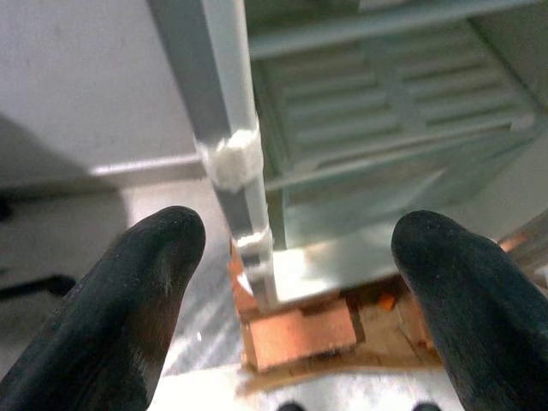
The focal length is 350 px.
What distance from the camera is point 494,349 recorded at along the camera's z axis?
6.2 centimetres

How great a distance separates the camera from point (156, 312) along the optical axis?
0.227 feet

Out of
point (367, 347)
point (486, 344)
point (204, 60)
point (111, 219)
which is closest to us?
point (486, 344)

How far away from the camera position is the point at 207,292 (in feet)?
2.502

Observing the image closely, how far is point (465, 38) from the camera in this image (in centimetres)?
40.8

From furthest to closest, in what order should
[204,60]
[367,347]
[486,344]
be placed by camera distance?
[367,347] → [204,60] → [486,344]

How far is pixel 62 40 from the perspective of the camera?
0.545 metres

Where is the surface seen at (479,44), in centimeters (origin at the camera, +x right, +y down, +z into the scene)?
(23.7, -18.8, 40.6)

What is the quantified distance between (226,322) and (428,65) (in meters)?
0.599

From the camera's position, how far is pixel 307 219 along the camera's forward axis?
0.490 metres

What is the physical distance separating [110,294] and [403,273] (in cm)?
7.4

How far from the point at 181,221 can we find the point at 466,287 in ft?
0.217

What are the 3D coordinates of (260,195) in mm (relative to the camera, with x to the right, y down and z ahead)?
(-10, -6, 214)

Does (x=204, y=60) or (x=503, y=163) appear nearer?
(x=204, y=60)

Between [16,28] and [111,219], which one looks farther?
[111,219]

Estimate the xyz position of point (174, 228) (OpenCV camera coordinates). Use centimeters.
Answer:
(-2.5, 0.6, 8.4)

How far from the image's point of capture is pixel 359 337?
683 millimetres

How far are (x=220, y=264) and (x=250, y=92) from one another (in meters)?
0.679

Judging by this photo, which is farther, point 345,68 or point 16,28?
point 16,28

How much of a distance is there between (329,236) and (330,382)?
32.0 cm

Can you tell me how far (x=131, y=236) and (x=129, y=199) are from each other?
845 millimetres

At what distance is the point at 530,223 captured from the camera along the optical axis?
0.512 meters

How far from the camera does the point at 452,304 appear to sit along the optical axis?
0.074 metres
